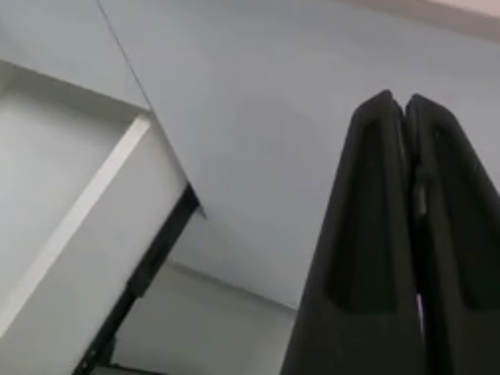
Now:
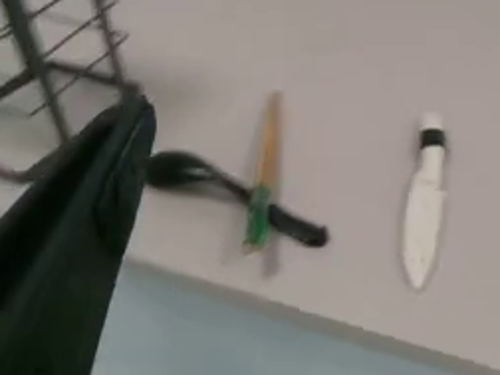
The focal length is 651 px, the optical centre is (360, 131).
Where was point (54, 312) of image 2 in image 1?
on the gripper
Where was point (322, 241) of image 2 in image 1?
out of view
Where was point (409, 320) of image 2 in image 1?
out of view
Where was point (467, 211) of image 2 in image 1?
out of view
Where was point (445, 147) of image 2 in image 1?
out of view
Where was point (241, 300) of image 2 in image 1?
out of view
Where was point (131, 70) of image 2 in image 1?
out of view
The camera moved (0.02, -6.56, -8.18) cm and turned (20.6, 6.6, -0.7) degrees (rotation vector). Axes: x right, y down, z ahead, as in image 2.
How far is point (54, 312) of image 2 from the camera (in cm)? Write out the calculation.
Match in image 1: it moves with the camera, so can't triangulate
Depth ≈ 8.0 cm
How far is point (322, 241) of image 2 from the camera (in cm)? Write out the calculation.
Match in image 1: out of view, so can't triangulate
Depth ≈ 42.8 cm
